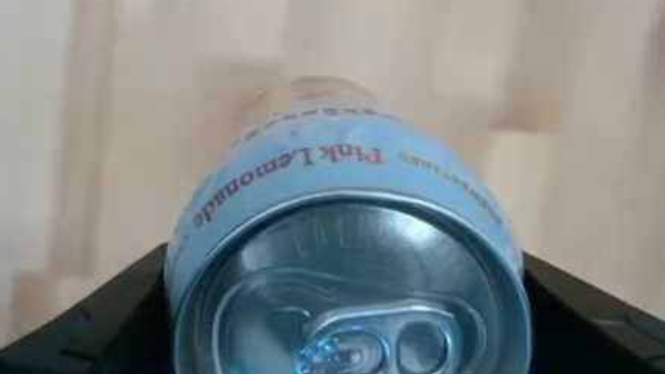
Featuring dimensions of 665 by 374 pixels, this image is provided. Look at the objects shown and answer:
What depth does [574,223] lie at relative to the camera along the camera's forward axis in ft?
1.121

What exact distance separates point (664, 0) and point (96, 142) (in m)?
0.361

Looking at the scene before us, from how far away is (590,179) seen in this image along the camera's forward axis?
1.114 feet

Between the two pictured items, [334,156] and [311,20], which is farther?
[311,20]

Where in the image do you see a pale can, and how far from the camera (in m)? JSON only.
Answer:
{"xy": [347, 299], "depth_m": 0.082}

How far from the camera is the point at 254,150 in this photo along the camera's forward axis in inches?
3.55

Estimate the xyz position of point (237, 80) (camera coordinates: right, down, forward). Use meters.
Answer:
(-0.056, -0.062, 0.292)

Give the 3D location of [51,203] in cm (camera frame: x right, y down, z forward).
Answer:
(-16.6, 1.0, 28.2)

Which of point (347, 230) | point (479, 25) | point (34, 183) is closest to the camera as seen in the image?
point (347, 230)

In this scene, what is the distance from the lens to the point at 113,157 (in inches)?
11.21

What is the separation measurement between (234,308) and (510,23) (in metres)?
0.293

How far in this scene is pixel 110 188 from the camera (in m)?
0.287

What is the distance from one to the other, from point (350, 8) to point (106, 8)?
0.458ft

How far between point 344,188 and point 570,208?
304mm

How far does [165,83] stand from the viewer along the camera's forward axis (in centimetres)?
28.5

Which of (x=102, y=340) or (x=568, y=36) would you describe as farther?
(x=568, y=36)

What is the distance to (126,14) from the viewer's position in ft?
0.907

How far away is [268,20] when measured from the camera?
29.1 centimetres
